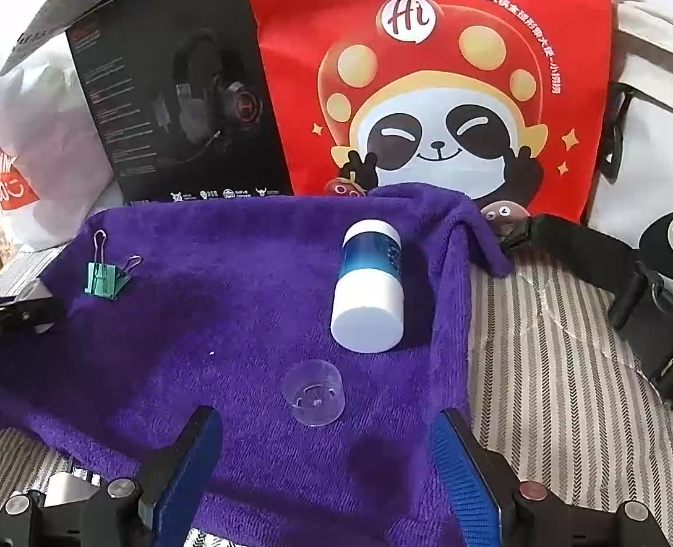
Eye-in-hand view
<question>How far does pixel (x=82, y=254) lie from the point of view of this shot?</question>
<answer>About 11 inches.</answer>
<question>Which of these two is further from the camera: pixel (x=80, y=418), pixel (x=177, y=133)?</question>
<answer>Pixel (x=177, y=133).</answer>
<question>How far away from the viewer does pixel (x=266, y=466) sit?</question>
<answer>About 6 inches.</answer>
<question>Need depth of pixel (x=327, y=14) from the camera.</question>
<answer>About 8 inches.</answer>
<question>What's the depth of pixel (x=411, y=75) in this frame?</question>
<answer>About 8 inches.</answer>
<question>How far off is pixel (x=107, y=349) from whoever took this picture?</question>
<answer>About 9 inches.</answer>
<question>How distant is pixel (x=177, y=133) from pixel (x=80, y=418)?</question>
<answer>About 10 inches.</answer>
